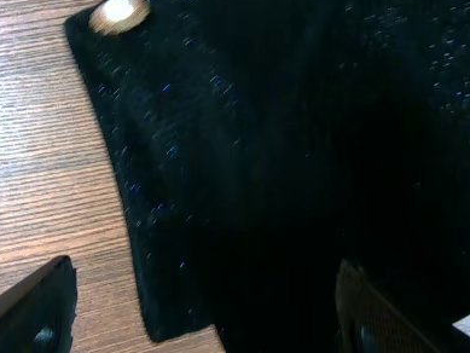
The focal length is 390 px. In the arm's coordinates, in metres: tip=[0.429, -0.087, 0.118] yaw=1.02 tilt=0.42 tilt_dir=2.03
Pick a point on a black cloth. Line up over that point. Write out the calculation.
Black cloth: pixel (312, 98)
Going straight down, the gripper lands at: (154, 174)
Gap right in the picture: about 0.091 m
Gap up in the picture: about 0.043 m
Picture right, in the arm's axes = (cos(yaw), sin(yaw)) = (cos(1.02), sin(1.02)) = (0.523, 0.852)
Picture up, in the arm's axes = (-sin(yaw), cos(yaw)) = (-0.852, 0.523)
Move = gap right * picture right + gap up * picture up = 0.091 * (0.523, 0.852) + 0.043 * (-0.852, 0.523) = (0.011, 0.100) m
New position = tip + move = (0.429, -0.087) + (0.011, 0.100) = (0.440, 0.013) m
Distance to move = sqrt(0.011^2 + 0.100^2) = 0.101 m
Already lined up (within 0.02 m)? 0.101 >= 0.02, so no
